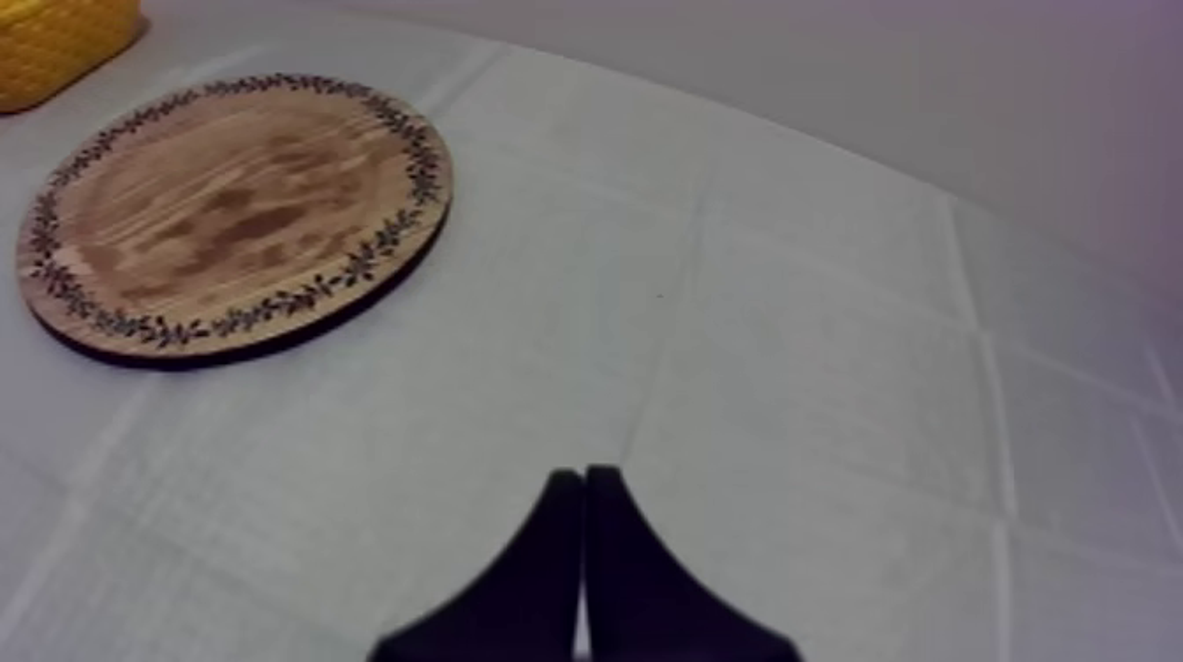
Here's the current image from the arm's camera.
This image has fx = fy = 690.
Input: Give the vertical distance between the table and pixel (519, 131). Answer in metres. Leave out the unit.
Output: 0.000
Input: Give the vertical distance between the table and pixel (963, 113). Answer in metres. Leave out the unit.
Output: 0.077
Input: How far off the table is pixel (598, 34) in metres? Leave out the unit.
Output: 0.029
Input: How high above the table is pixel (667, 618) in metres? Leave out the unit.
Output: 0.193
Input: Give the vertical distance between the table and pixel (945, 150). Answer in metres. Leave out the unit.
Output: 0.036
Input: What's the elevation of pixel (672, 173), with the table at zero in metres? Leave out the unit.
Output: 0.000
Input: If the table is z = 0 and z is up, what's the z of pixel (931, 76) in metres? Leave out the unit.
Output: 0.096
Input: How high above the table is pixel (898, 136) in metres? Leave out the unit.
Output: 0.031
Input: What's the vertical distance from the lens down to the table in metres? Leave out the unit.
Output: 0.261
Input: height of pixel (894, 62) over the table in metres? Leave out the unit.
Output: 0.094
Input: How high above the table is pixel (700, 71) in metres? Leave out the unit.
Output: 0.022
